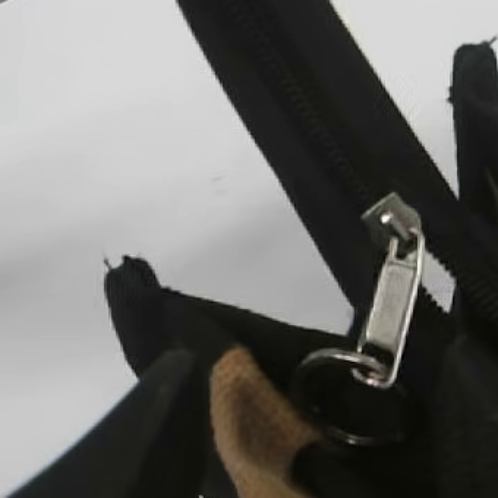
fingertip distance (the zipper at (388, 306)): 0.02m
